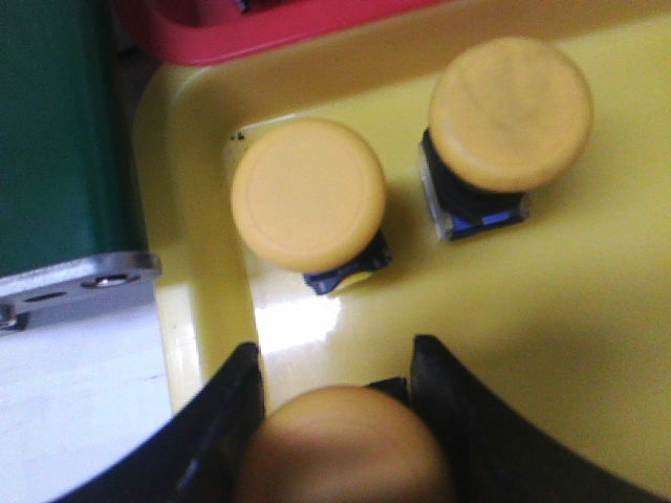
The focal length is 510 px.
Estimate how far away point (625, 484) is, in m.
0.062
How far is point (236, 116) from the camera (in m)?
0.209
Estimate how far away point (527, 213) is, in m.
0.176
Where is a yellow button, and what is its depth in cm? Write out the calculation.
Pixel: (511, 102)
Edge pixels: (430, 114), (591, 114)
Size in pixels = 591 - 430 = 161 px
True size ≈ 3.8 cm
Depth = focal length * true size / size in pixels = 510 * 3.8 / 161 = 12.0 cm
